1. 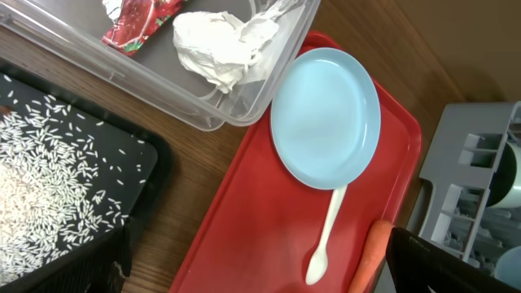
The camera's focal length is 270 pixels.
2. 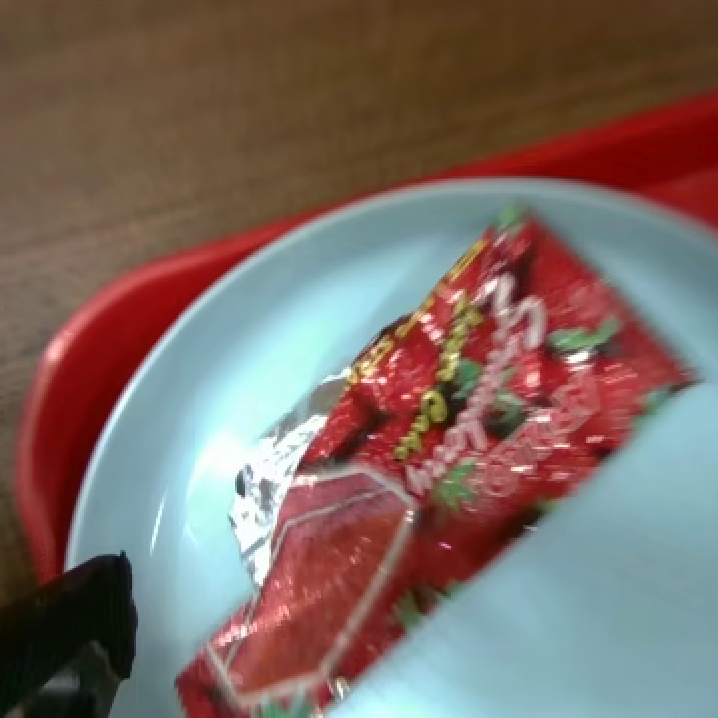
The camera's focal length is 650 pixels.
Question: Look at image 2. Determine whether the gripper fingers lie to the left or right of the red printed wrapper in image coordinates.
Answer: Left

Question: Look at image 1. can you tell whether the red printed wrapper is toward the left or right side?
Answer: Left

